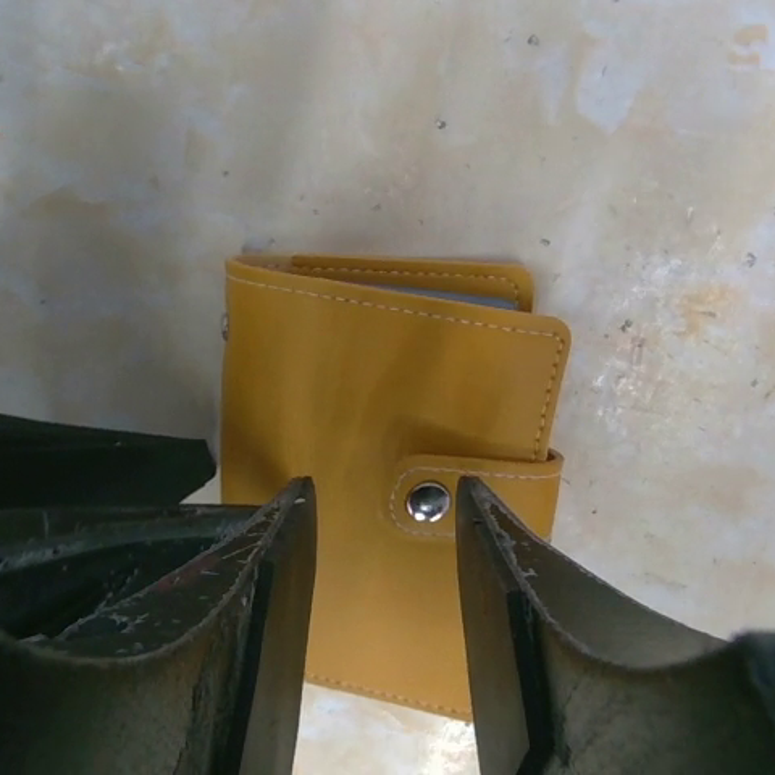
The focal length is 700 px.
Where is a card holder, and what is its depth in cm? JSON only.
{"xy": [396, 359], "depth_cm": 15.4}
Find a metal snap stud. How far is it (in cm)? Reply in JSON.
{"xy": [430, 499], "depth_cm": 15.8}
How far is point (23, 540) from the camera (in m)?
0.12
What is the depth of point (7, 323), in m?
0.18
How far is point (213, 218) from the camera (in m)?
0.17
